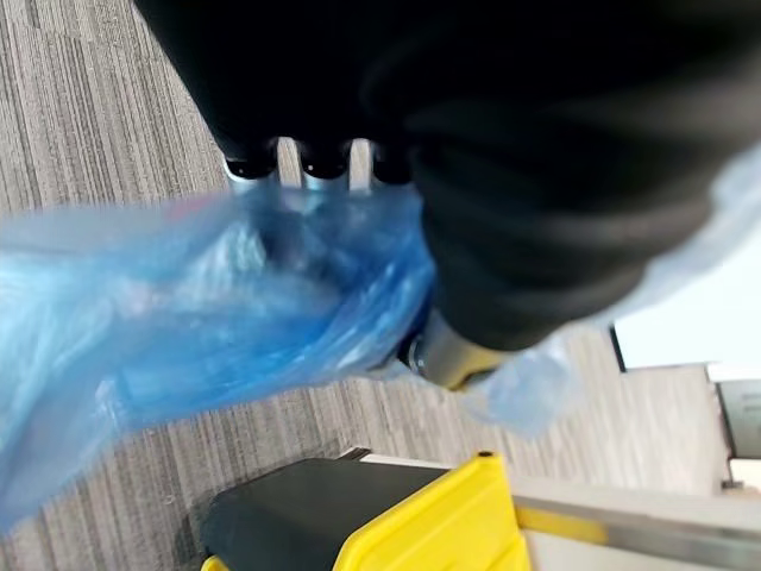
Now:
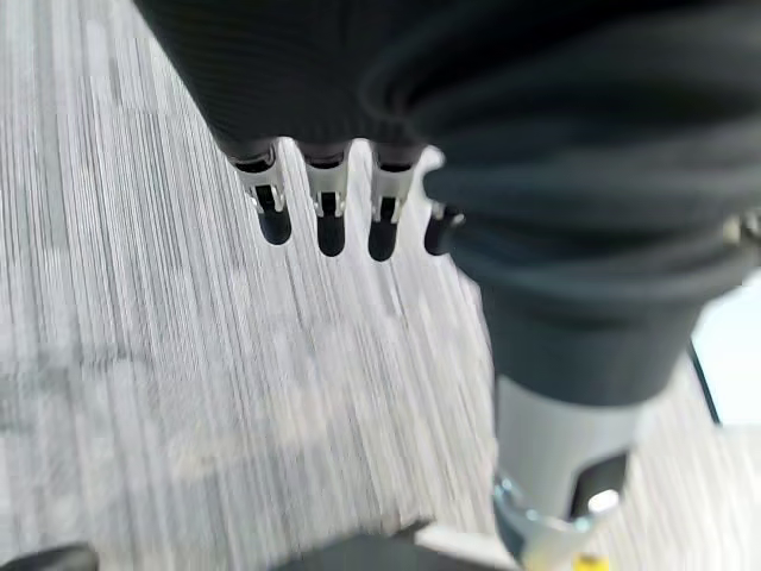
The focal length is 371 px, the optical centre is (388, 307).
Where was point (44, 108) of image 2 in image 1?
out of view
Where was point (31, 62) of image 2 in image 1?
out of view
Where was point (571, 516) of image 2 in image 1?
moved
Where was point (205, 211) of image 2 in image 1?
[135, 148]
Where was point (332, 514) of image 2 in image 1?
[276, 447]
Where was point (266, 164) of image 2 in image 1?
on the gripper
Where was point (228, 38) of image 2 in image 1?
on the gripper
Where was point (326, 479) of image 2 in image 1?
[270, 414]
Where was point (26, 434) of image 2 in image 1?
out of view
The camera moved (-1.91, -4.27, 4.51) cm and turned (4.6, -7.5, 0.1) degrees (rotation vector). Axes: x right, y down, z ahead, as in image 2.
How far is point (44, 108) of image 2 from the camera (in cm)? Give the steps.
Match in image 1: out of view, so can't triangulate
Depth by eye ≈ 48.5 cm
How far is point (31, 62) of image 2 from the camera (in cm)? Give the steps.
Match in image 1: out of view, so can't triangulate
Depth by eye ≈ 48.5 cm
